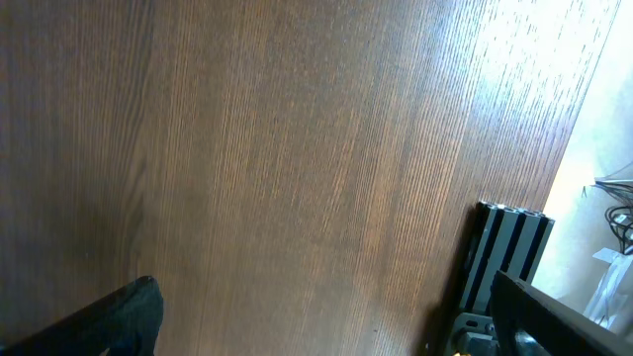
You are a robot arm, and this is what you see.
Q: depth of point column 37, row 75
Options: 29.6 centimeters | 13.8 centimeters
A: 29.6 centimeters
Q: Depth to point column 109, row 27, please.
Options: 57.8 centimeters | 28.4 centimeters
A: 28.4 centimeters
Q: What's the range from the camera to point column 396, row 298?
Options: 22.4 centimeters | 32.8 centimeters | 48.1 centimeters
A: 32.8 centimeters
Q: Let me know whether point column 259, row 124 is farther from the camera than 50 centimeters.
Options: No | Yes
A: No
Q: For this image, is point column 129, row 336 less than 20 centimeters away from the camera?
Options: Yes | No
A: Yes
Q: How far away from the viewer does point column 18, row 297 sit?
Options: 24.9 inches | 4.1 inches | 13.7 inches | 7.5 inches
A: 13.7 inches
